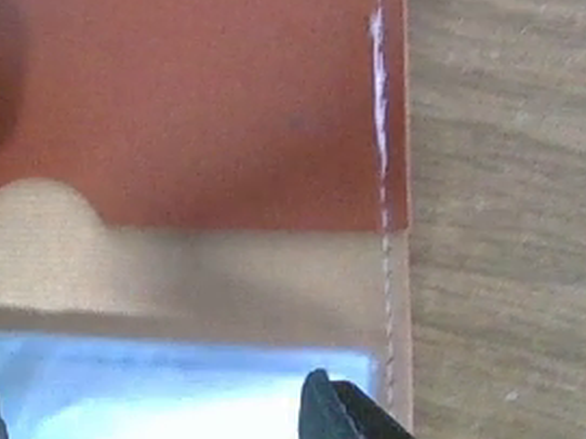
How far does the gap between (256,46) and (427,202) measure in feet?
0.099

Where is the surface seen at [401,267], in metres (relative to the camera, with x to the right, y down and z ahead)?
(0.014, 0.006, 0.115)

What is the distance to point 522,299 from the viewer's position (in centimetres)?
11.5

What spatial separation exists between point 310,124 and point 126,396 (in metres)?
0.047

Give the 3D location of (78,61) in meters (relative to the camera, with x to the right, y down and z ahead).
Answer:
(-0.031, -0.023, 0.117)

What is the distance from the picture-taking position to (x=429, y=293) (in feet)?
0.382

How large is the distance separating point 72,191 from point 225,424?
39mm

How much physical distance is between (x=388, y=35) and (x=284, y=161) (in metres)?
0.021

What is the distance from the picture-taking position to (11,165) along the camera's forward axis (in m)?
0.122

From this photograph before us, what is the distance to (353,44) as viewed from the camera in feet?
0.361

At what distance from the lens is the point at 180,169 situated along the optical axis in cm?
11.6

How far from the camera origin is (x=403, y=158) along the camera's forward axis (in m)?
0.113

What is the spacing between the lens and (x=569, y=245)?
11.3 cm

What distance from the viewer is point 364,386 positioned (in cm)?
11.6

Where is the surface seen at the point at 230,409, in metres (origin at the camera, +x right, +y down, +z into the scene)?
(-0.009, 0.026, 0.118)

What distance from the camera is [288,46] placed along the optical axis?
11.1 cm

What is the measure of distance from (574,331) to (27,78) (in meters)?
0.081

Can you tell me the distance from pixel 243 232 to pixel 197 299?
0.46 inches
